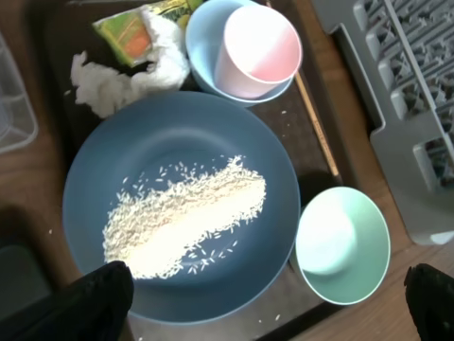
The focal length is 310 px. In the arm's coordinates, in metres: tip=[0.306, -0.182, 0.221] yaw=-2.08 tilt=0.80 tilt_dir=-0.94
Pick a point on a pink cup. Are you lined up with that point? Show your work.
Pink cup: pixel (259, 61)
Where the gripper would land if lowered straight down: (175, 258)
Offset right in the image ≈ 0.058 m
Offset up in the image ≈ 0.193 m
Image right, in the arm's axes = (cos(yaw), sin(yaw)) = (cos(-2.08), sin(-2.08)) = (-0.487, -0.873)
Image up, in the arm's axes = (-sin(yaw), cos(yaw)) = (0.873, -0.487)
Move = offset right × image right + offset up × image up = 0.058 × (-0.487, -0.873) + 0.193 × (0.873, -0.487) = (0.140, -0.145) m
New position = tip + move = (0.306, -0.182) + (0.140, -0.145) = (0.446, -0.327) m
Length of the move = √(0.140² + (-0.145)²) = 0.202 m
Lined up (within 0.02 m)? 0.202 ≥ 0.02, so no
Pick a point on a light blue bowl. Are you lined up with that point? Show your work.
Light blue bowl: pixel (211, 15)
Where the gripper would land if lowered straight down: (175, 258)
Offset right in the image ≈ 0.010 m
Offset up in the image ≈ 0.245 m
Image right, in the arm's axes = (cos(yaw), sin(yaw)) = (cos(-2.08), sin(-2.08)) = (-0.487, -0.873)
Image up, in the arm's axes = (-sin(yaw), cos(yaw)) = (0.873, -0.487)
Move = offset right × image right + offset up × image up = 0.010 × (-0.487, -0.873) + 0.245 × (0.873, -0.487) = (0.209, -0.128) m
New position = tip + move = (0.306, -0.182) + (0.209, -0.128) = (0.515, -0.310) m
Length of the move = √(0.209² + (-0.128)²) = 0.245 m
Lined up (within 0.02 m)? 0.245 ≥ 0.02, so no
